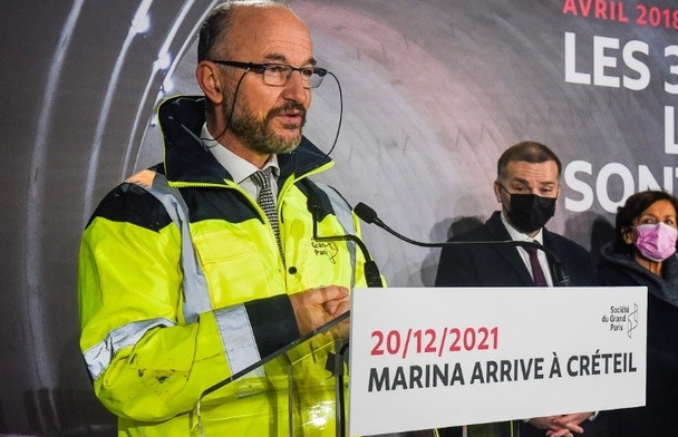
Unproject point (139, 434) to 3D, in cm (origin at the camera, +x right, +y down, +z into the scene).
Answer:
(-37, 40, 156)

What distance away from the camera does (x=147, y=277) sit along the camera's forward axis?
60.8 inches

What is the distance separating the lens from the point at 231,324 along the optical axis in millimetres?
1364

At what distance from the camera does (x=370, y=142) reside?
9.14 ft

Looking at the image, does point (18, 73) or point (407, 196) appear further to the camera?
point (407, 196)

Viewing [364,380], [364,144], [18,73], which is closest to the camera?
[364,380]

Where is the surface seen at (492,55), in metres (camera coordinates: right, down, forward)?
(0.56, -0.59, 3.02)

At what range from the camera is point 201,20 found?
2556 millimetres

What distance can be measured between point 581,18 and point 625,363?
2066mm

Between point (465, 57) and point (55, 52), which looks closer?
point (55, 52)

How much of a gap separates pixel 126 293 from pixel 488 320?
2.16 feet

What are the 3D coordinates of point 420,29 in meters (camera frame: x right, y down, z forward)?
(0.28, -0.65, 2.88)

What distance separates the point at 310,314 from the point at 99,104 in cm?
137

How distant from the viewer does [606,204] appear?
320 cm

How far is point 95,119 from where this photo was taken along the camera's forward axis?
2.43 meters

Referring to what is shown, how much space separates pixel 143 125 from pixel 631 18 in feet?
6.49

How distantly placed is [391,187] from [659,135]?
4.04 feet

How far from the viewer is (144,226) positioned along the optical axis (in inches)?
63.2

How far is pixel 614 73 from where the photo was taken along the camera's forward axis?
3.24 m

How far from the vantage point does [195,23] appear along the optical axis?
2544 mm

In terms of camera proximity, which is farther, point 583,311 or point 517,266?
point 517,266

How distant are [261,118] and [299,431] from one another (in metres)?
0.83

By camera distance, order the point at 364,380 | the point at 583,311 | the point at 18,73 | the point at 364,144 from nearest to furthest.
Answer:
1. the point at 364,380
2. the point at 583,311
3. the point at 18,73
4. the point at 364,144
